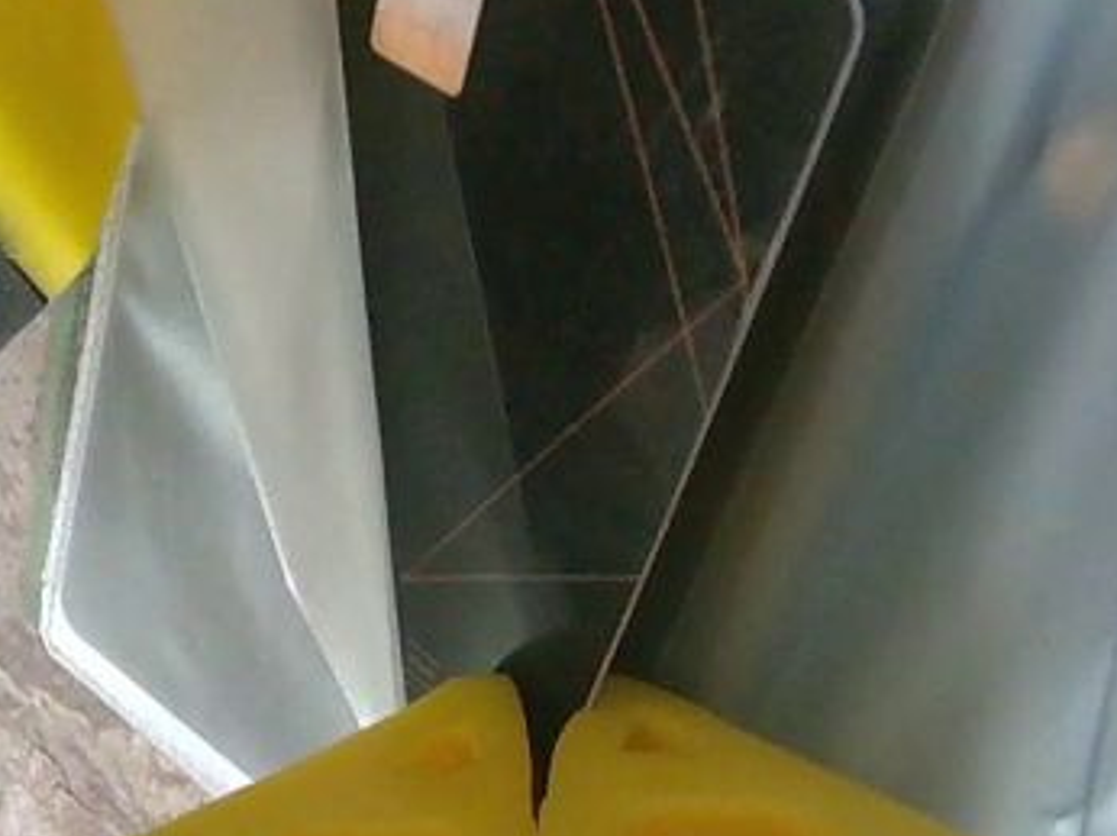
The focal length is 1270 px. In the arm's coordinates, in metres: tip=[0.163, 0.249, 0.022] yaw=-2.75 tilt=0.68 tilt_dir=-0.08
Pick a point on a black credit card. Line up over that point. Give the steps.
Black credit card: at (579, 234)
Where the gripper would land: (602, 693)
Gap right in the image ≈ 0.010 m
Gap up in the image ≈ 0.039 m
Image right, in the arm's axes = (cos(yaw), sin(yaw)) = (cos(-2.75), sin(-2.75)) = (-0.924, -0.382)
Image up, in the arm's axes = (-sin(yaw), cos(yaw)) = (0.382, -0.924)
Move = gap right × image right + gap up × image up = 0.010 × (-0.924, -0.382) + 0.039 × (0.382, -0.924) = (0.006, -0.040) m
Goal = tip + move = (0.163, 0.249) + (0.006, -0.040) = (0.169, 0.209) m
Length of the move = √(0.006² + (-0.040)²) = 0.040 m
Lined up before the move (within 0.02 m)? 0.040 ≥ 0.02, so no
